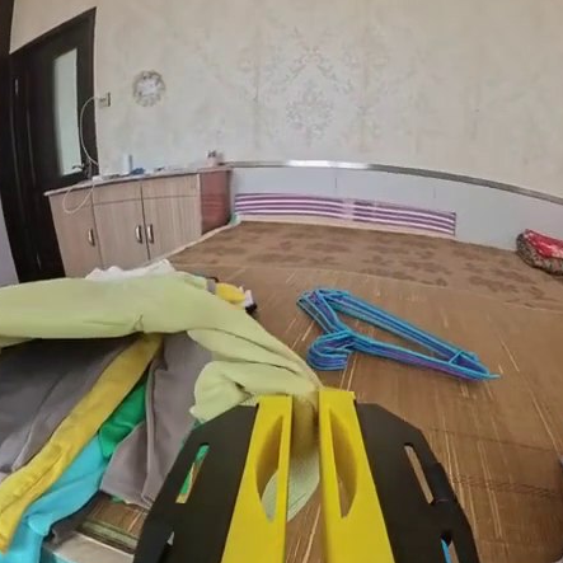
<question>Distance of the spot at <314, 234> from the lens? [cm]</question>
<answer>207.6 cm</answer>
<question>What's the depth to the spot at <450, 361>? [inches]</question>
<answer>24.4 in</answer>
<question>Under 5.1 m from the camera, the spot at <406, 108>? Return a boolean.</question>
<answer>True</answer>
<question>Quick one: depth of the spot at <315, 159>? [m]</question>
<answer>2.327 m</answer>
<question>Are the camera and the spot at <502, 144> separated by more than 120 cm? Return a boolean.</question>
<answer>True</answer>
